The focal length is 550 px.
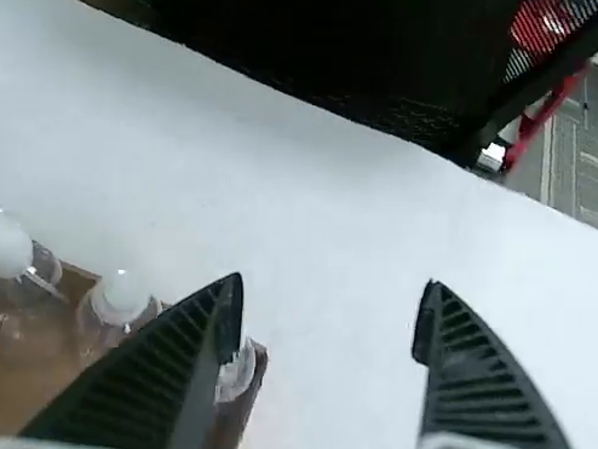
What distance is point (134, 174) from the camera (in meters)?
0.405

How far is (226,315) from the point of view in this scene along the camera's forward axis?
12.6 cm

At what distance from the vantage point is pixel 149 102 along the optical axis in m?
0.443

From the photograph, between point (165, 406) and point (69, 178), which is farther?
point (69, 178)

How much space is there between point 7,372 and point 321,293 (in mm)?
204

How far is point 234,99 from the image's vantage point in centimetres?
46.7

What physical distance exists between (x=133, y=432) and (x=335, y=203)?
358 mm

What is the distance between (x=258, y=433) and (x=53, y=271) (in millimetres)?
154

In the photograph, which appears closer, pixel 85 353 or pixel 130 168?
pixel 85 353

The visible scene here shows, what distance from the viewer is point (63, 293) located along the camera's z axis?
304 millimetres

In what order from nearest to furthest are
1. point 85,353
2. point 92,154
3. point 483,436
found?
point 483,436 → point 85,353 → point 92,154

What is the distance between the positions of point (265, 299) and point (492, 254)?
0.190 m

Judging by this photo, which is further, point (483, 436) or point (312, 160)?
point (312, 160)

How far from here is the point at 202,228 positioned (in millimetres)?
396

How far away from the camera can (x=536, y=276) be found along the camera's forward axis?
1.469 feet

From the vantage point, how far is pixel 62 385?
0.320m

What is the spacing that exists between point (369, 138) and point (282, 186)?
99 millimetres

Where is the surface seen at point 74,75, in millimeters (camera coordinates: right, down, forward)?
(-184, -122, 438)

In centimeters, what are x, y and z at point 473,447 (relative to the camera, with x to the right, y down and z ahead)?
(2.5, 3.2, 8.2)

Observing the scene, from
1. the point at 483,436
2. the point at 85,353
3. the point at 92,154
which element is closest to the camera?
the point at 483,436

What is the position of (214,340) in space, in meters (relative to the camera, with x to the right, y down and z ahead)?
(-0.018, 0.025, 0.119)

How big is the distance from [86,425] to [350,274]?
0.329m

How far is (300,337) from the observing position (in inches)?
14.68
